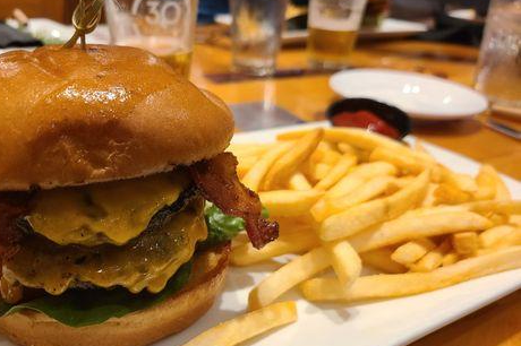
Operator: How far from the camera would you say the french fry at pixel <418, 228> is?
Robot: 43.1 centimetres
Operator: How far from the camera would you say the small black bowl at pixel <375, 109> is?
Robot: 61.6 centimetres
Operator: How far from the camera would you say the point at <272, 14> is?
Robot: 77.7 centimetres
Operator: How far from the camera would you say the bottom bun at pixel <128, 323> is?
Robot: 36.9 centimetres
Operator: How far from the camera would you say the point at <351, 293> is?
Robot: 40.6 centimetres
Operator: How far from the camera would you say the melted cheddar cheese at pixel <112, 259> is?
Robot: 36.1 centimetres
